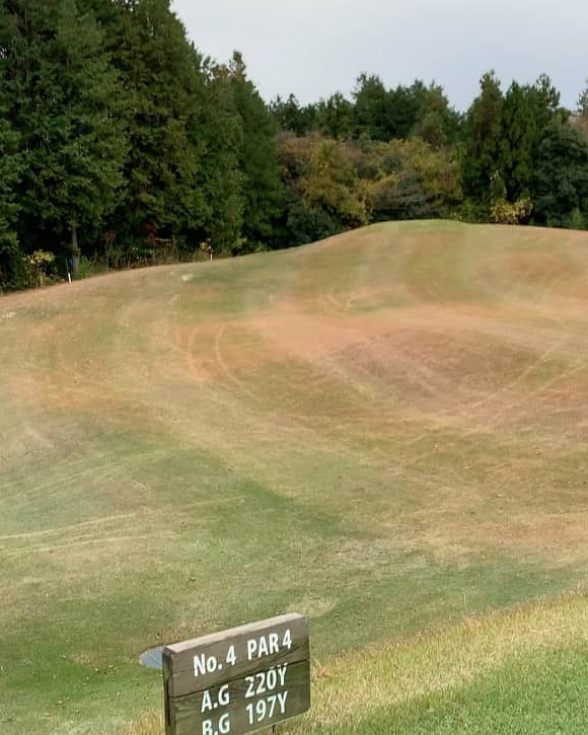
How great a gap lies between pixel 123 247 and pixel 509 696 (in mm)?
30734

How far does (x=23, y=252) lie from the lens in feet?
94.6

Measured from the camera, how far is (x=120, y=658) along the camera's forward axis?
736 centimetres

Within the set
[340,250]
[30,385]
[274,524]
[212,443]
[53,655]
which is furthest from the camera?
[340,250]

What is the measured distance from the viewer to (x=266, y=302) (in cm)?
2297

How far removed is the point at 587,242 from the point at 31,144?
18352 mm

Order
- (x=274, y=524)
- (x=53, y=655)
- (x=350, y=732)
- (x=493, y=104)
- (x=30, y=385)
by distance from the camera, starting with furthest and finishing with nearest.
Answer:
(x=493, y=104) > (x=30, y=385) > (x=274, y=524) > (x=53, y=655) > (x=350, y=732)

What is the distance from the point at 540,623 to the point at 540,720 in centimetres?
186

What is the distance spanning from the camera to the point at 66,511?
1156 centimetres

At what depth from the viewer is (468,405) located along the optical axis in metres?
15.1

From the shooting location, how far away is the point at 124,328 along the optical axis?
2110cm

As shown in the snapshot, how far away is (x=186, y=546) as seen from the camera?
10.0 metres

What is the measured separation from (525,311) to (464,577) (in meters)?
12.8

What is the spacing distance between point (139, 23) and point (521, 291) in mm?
19816

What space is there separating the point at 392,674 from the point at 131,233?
3061cm

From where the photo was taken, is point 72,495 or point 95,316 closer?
point 72,495

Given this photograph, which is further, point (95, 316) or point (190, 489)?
point (95, 316)

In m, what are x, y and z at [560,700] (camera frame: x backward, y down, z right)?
(-4.36, 1.76, 1.40)

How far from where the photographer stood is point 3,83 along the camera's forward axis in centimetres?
2725

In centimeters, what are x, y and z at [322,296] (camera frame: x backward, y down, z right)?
(-2331, -197, 80)

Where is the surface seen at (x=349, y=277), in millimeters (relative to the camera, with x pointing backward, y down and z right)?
(-25081, -2690, 1648)

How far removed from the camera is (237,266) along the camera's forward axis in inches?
1112

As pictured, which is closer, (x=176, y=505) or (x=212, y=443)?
(x=176, y=505)
